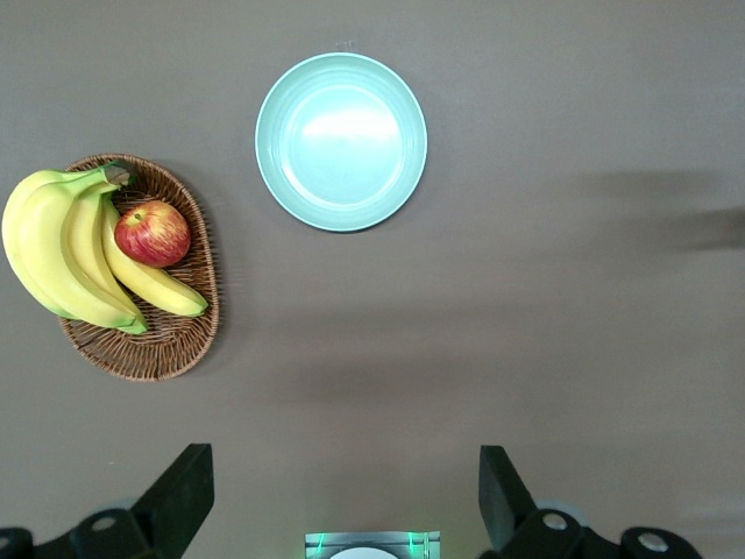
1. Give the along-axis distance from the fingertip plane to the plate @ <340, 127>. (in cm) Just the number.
38.6
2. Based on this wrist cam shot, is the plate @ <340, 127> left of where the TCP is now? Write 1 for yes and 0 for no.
1
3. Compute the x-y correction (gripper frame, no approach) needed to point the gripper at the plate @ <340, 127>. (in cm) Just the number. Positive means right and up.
-3.2, 21.4
